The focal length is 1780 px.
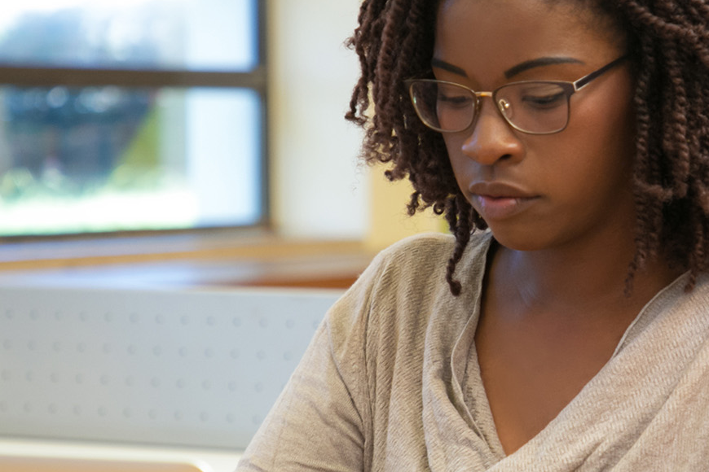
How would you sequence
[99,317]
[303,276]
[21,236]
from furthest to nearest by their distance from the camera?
1. [21,236]
2. [303,276]
3. [99,317]

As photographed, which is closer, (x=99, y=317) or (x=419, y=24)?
(x=419, y=24)

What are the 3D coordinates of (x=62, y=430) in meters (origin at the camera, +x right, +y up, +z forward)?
(-0.45, -0.30, 2.77)

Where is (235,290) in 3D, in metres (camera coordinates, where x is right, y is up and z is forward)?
(-0.17, -0.08, 2.60)

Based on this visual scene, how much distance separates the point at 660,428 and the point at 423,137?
13.7 inches

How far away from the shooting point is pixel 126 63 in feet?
17.4

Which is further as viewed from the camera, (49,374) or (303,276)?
(303,276)

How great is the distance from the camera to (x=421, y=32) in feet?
4.46

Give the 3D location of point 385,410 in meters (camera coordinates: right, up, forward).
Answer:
(0.02, -0.13, 1.31)

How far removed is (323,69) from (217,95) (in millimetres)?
354

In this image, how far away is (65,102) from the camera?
514 cm

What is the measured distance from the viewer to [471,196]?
49.0 inches

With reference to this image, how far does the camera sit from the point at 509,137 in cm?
121

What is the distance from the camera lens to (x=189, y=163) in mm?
5447

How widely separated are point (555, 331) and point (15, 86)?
3877 millimetres

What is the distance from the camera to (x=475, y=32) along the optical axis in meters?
1.23

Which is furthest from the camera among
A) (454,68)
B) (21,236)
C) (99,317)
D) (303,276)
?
(21,236)

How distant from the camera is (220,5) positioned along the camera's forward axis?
543 centimetres

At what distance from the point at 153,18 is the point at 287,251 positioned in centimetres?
83

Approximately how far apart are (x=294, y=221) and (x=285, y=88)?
40cm

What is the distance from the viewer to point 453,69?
1.25m

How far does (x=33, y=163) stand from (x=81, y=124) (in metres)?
0.22

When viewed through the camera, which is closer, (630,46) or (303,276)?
(630,46)
